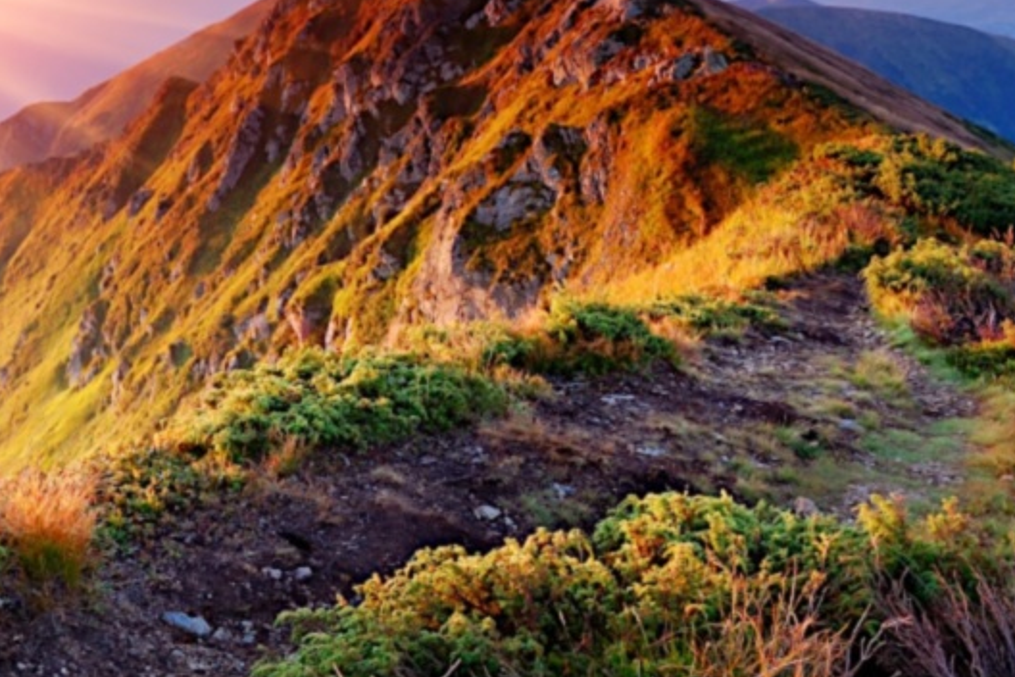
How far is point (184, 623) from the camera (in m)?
5.141
